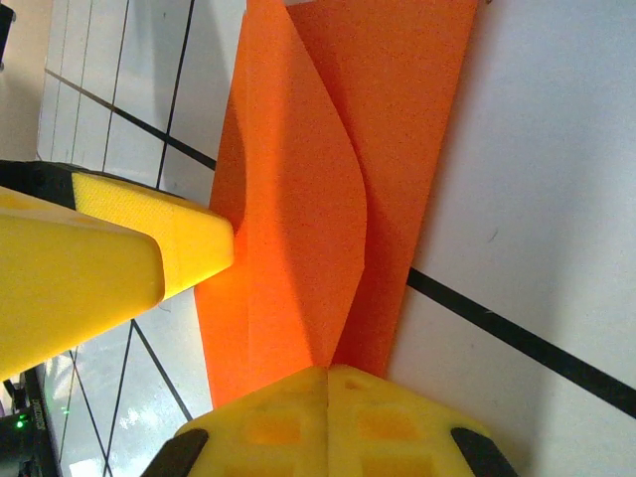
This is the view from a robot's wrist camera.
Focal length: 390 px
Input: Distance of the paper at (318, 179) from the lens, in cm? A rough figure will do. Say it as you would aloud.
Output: ten centimetres
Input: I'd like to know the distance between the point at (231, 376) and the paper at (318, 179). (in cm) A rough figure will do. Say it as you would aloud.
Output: eight centimetres
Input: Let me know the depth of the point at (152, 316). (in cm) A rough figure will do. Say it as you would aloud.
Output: nineteen centimetres
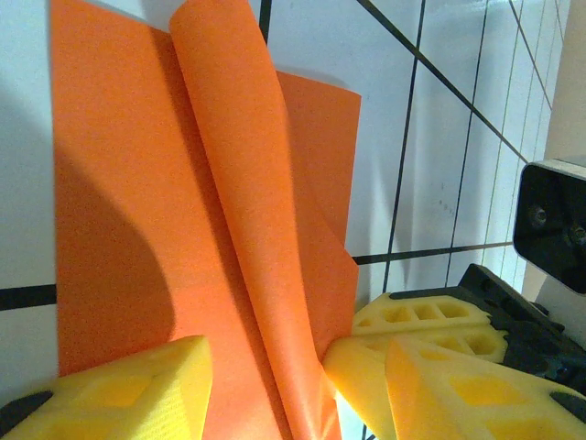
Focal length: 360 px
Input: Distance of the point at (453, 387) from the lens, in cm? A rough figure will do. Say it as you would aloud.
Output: seven centimetres
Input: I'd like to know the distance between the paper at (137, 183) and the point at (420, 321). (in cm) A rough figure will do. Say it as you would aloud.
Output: twelve centimetres
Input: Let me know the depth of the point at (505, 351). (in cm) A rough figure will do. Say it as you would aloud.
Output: thirteen centimetres
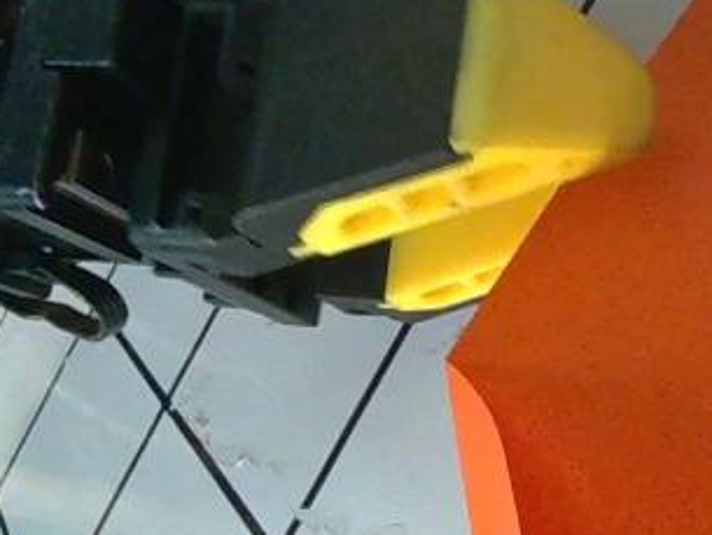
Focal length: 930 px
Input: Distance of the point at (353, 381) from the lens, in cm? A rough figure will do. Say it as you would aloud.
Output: twenty-six centimetres
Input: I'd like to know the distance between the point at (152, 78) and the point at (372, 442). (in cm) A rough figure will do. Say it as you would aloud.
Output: twelve centimetres
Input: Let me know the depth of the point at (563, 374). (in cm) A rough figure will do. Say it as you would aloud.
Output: fifteen centimetres
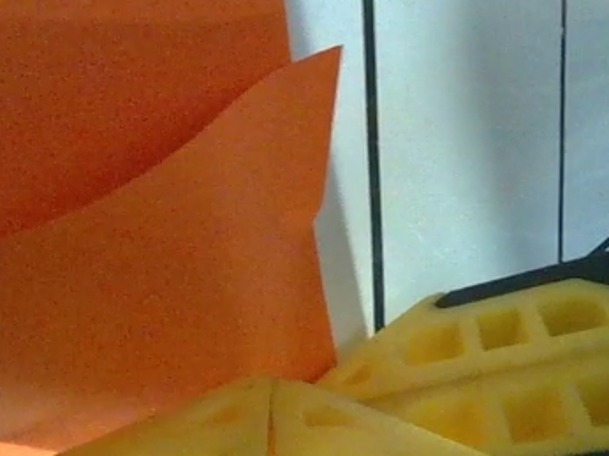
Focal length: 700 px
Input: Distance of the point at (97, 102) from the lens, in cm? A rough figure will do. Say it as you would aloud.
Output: nine centimetres
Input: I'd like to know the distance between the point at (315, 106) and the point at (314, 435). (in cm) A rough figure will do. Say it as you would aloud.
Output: six centimetres
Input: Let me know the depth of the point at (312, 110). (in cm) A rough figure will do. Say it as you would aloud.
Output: twelve centimetres
